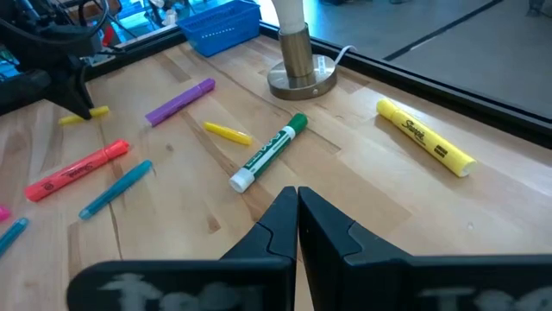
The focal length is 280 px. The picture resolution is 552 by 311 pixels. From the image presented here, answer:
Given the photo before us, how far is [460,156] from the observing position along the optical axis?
238 millimetres

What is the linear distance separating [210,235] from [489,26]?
9.407 ft

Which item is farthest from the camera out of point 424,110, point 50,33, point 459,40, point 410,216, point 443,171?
point 459,40

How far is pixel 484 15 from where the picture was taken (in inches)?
92.82

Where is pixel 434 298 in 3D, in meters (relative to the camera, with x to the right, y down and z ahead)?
(0.021, 0.019, 0.036)

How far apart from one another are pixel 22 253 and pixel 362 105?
395mm

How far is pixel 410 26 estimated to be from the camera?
2480 millimetres

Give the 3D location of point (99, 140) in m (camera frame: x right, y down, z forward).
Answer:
(-0.252, -0.019, 0.403)

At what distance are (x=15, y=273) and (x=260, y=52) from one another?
1.493 feet

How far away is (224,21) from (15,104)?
1.441 ft

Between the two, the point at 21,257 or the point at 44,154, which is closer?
the point at 21,257

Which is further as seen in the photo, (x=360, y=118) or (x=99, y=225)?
(x=360, y=118)

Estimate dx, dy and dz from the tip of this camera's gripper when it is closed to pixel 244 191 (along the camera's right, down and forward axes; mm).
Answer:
(-40, 19, 170)

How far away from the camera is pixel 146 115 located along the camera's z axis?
0.40 metres

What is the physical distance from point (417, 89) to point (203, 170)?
27.0cm

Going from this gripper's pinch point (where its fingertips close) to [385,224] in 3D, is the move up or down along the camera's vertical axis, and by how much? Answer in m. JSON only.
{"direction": "down", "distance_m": 0.039}

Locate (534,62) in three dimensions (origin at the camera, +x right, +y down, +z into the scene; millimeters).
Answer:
(1654, -574, 1766)

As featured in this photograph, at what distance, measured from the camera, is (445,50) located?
81.69 inches

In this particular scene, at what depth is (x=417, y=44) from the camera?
7.249ft

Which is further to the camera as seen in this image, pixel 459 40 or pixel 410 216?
pixel 459 40

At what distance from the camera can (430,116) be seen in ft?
1.01

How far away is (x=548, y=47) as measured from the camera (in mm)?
1847

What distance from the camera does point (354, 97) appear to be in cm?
36.2

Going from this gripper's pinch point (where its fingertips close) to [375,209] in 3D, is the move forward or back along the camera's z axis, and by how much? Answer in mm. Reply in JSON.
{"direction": "forward", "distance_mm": 129}

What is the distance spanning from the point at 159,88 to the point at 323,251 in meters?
0.49

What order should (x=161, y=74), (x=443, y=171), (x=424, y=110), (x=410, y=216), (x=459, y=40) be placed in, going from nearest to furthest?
(x=410, y=216), (x=443, y=171), (x=424, y=110), (x=161, y=74), (x=459, y=40)

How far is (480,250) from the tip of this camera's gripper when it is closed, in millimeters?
170
